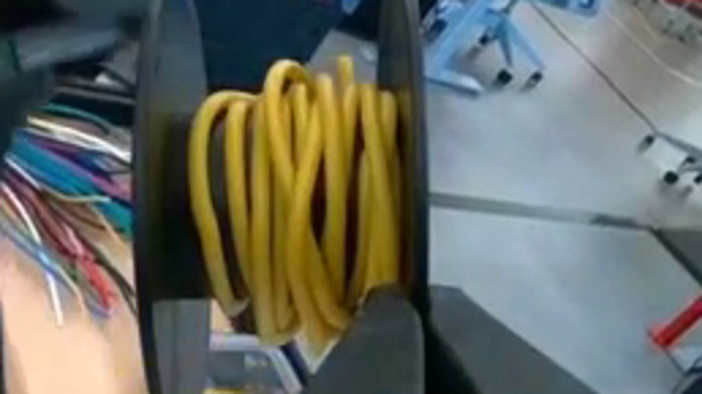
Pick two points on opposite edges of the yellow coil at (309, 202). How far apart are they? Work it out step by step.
Physical size ≈ 3.0 cm
Edges: (193, 208), (402, 199)
Apparent size = √((402 - 193)² + (208 - 199)²) = 209 px
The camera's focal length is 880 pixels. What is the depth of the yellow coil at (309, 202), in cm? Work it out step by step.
Depth = focal length × physical size / apparent size = 880 × 3.0 / 209 = 12.6 cm
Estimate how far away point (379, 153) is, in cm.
11.8
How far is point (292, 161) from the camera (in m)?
0.121
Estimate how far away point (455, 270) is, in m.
2.491
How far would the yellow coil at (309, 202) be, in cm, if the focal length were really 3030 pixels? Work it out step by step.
Depth = focal length × physical size / apparent size = 3030 × 3.0 / 209 = 43.5 cm
